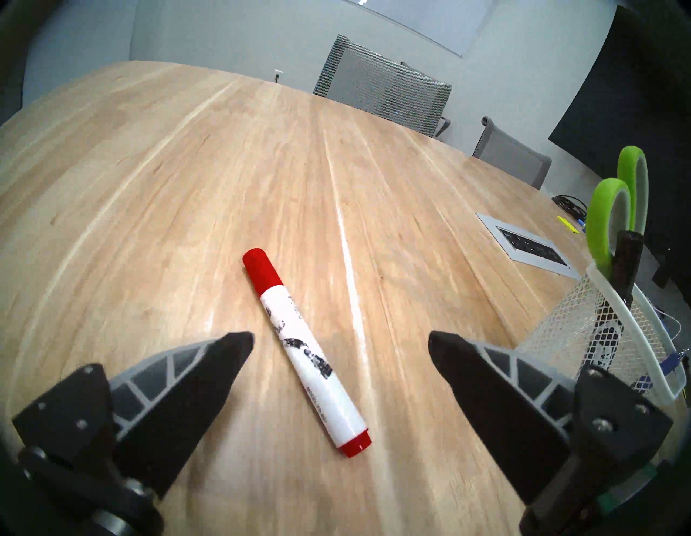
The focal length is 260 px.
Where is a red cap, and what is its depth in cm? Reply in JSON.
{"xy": [262, 274], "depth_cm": 16.5}
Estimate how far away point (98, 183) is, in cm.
18.5
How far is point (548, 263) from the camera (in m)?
0.426
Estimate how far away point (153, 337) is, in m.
0.128
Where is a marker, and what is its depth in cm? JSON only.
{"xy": [341, 419], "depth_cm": 11.9}
